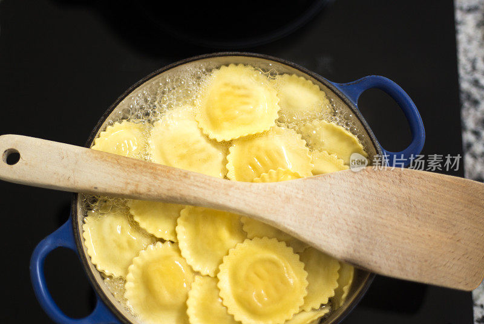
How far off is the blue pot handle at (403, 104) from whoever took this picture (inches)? 13.3 in
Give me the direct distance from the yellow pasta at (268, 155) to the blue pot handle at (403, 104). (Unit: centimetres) 9.7 cm
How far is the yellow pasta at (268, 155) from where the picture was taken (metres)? 0.346 m
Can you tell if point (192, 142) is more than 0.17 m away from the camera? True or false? True
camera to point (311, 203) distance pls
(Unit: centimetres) 31.8 cm
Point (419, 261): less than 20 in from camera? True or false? True
